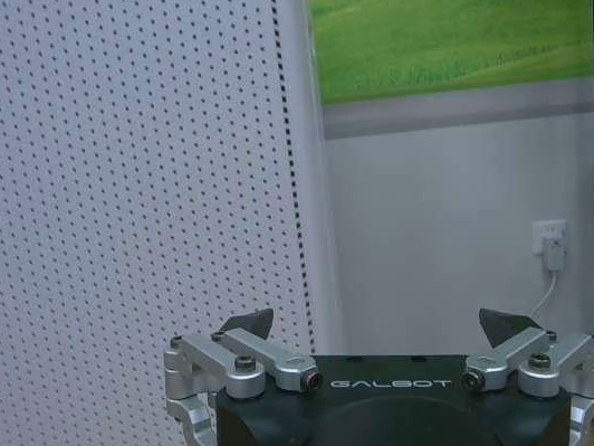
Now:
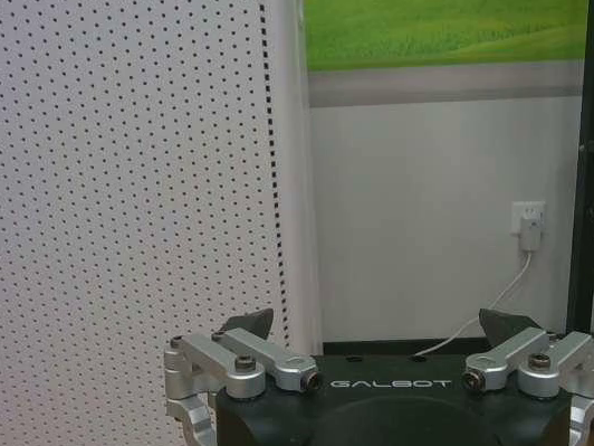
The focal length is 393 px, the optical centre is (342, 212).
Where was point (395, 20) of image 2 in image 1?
[403, 51]
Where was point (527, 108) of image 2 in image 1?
[540, 128]
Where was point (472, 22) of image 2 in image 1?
[479, 48]
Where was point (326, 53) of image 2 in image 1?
[337, 85]
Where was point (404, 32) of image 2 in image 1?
[412, 62]
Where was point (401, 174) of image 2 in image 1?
[417, 199]
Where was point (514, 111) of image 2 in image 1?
[526, 130]
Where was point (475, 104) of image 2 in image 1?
[487, 126]
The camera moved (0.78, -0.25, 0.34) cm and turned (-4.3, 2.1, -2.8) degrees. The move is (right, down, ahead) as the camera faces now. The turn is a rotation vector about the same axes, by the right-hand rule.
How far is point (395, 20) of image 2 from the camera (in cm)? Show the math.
Match in image 1: (403, 51)
Lens distortion: small
With the camera's turn undone = (403, 51) rotated by (4.3, -2.1, 2.8) degrees = (399, 19)
Shift in x = 399 - 395 = 4 px, too small to triangulate
Depth ≈ 80.4 cm
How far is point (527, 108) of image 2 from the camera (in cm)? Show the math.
Match in image 1: (540, 128)
Lens distortion: small
With the camera's turn undone = (540, 128) rotated by (4.3, -2.1, 2.8) degrees = (530, 108)
Shift in x = 530 - 527 = 3 px, too small to triangulate
Depth ≈ 83.4 cm
